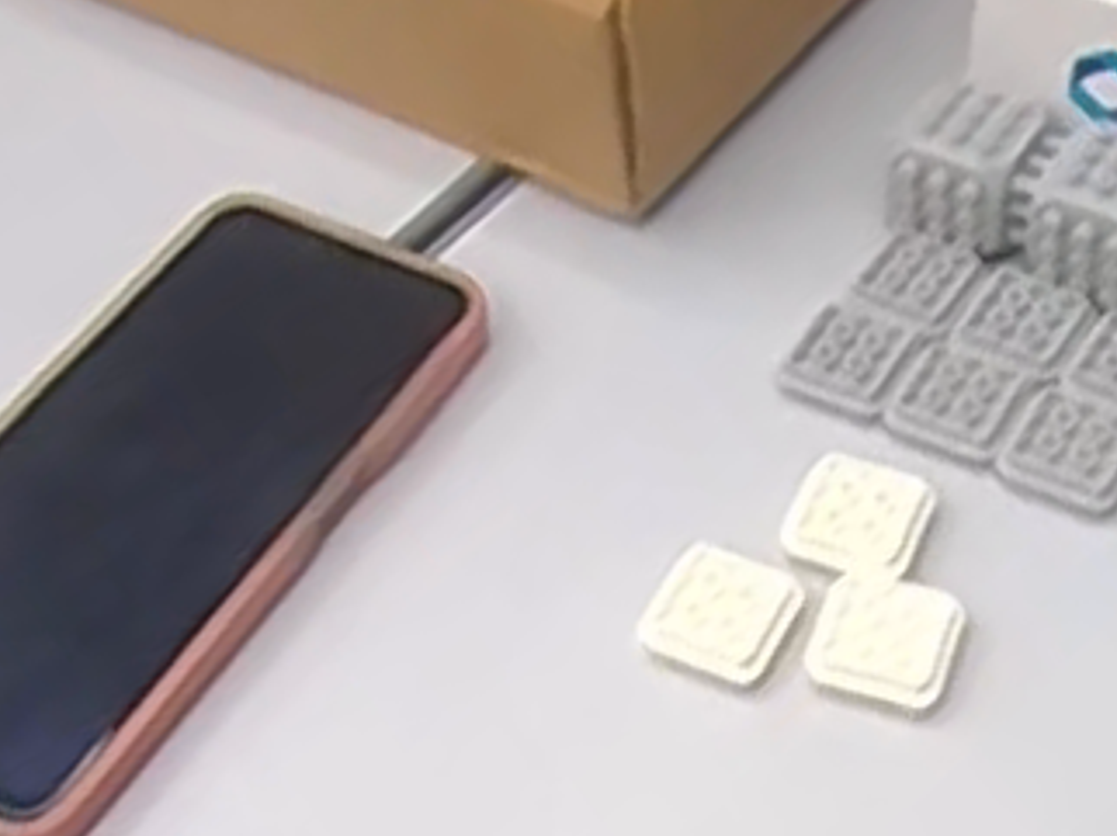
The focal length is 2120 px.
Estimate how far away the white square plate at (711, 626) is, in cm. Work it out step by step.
Edges: (658, 584), (784, 646)
True size: about 2.9 cm
Apparent size = sqrt((784 - 658)^2 + (646 - 584)^2) = 140 px
Depth = focal length * true size / apparent size = 2120 * 2.9 / 140 = 43.9 cm
